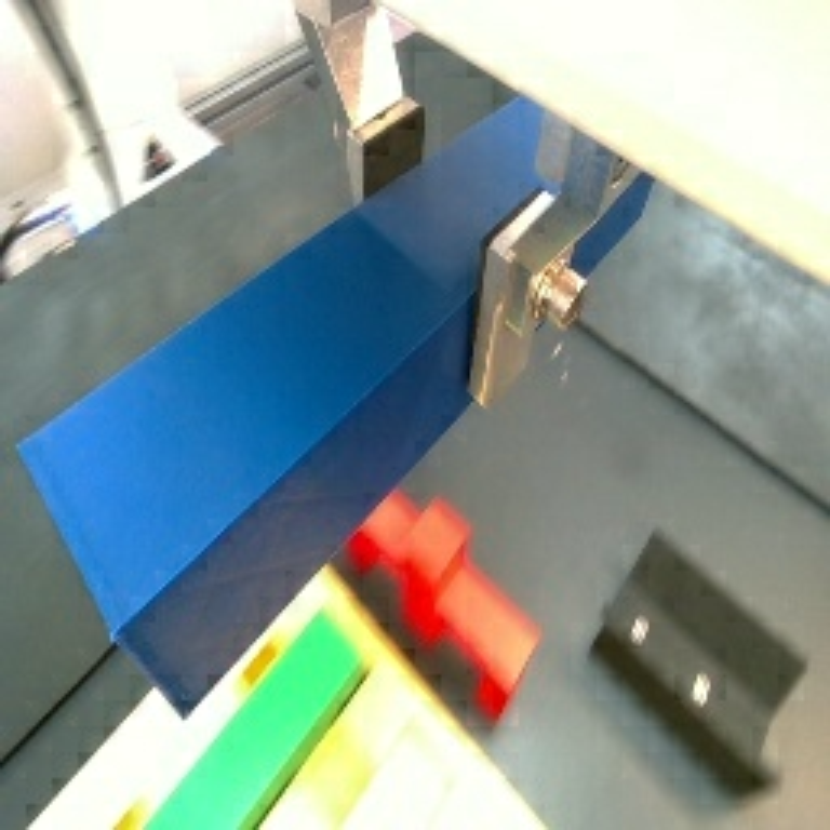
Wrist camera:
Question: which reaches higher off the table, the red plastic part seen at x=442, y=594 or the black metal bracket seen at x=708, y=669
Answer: red plastic part

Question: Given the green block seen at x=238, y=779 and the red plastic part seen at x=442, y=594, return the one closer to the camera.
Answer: green block

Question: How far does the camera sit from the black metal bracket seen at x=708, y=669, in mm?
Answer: 385

